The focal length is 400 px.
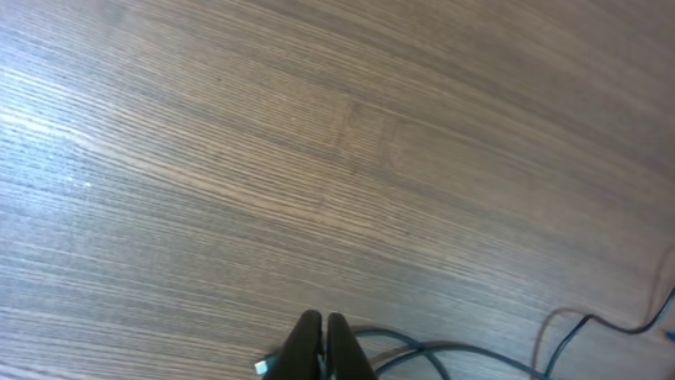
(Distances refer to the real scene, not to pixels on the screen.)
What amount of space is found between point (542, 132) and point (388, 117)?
5.73 inches

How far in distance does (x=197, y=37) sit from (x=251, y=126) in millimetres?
70

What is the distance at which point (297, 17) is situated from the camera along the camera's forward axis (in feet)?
0.96

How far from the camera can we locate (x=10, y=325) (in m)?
0.22

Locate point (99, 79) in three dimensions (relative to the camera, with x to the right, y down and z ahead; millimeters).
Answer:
(-150, -69, 246)

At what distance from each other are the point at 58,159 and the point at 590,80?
434mm

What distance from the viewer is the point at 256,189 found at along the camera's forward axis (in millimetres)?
268

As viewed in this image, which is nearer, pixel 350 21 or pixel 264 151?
pixel 264 151

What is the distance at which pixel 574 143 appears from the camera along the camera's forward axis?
358 mm

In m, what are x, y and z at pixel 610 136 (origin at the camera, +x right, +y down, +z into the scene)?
(0.253, -0.050, 0.372)

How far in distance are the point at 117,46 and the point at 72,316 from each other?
0.17 meters

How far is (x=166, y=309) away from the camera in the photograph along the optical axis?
0.797ft

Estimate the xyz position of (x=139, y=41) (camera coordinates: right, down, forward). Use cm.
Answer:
(-12.9, -9.7, 25.6)

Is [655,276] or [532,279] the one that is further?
[655,276]

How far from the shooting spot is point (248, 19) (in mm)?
280

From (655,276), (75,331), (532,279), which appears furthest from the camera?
(655,276)

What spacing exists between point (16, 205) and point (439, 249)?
0.909 feet

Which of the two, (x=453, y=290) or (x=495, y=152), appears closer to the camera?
(x=453, y=290)

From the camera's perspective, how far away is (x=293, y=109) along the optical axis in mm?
283

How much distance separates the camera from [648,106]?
1.288 ft

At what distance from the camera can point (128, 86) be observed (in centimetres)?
25.1

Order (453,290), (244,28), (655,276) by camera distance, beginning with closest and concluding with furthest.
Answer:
(244,28)
(453,290)
(655,276)

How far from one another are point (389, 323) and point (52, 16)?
0.30 m
